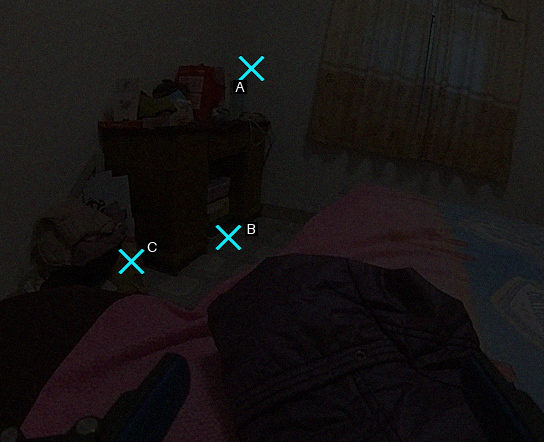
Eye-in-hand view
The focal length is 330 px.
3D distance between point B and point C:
0.77 m
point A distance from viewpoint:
2.17 m
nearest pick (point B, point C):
point C
